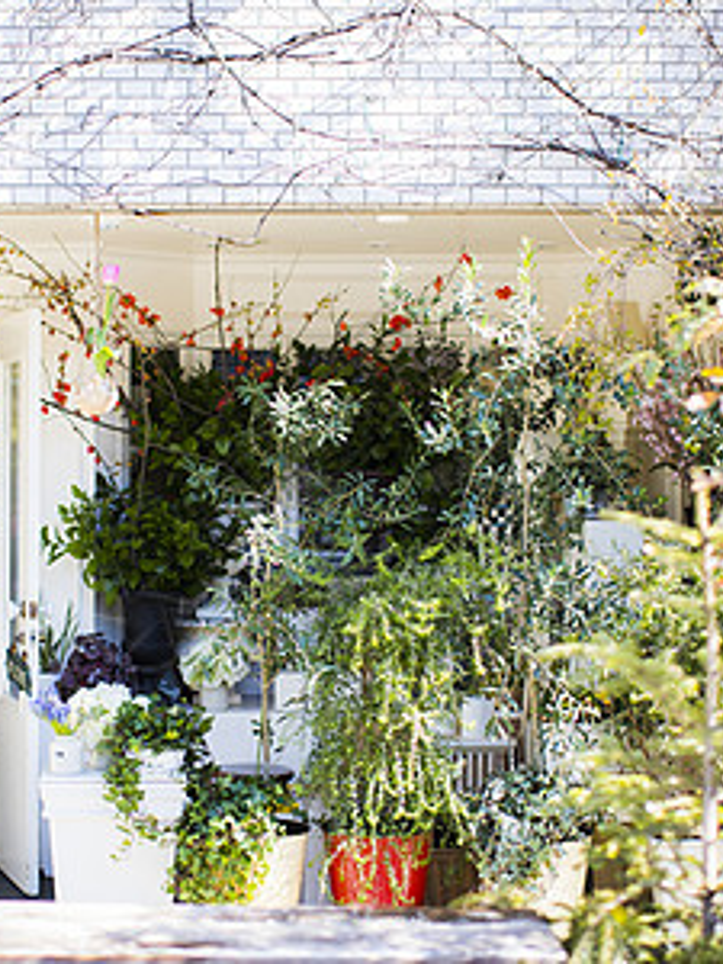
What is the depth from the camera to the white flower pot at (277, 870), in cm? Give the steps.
Opposite edges: (286, 834), (275, 908)
Real span across the line of sight ≈ 24.6 cm
Span in pixels = √((286 − 275)² + (908 − 834)²) = 75 px
Focal length ≈ 1570 px
Depth = focal length × real span / span in pixels = 1570 × 24.6 / 75 = 515.0 cm
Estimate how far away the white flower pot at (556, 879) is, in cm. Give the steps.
Opposite edges: (567, 841), (554, 919)
Real span across the line of sight ≈ 25.4 cm
Span in pixels = √((567 − 554)² + (919 − 841)²) = 79 px
Depth = focal length × real span / span in pixels = 1570 × 25.4 / 79 = 504.8 cm
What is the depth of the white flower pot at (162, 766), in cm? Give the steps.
Opposite edges: (140, 766), (183, 766)
Real span across the line of sight ≈ 14.5 cm
Span in pixels = 183 − 140 = 43 px
Depth = focal length × real span / span in pixels = 1570 × 14.5 / 43 = 529.4 cm
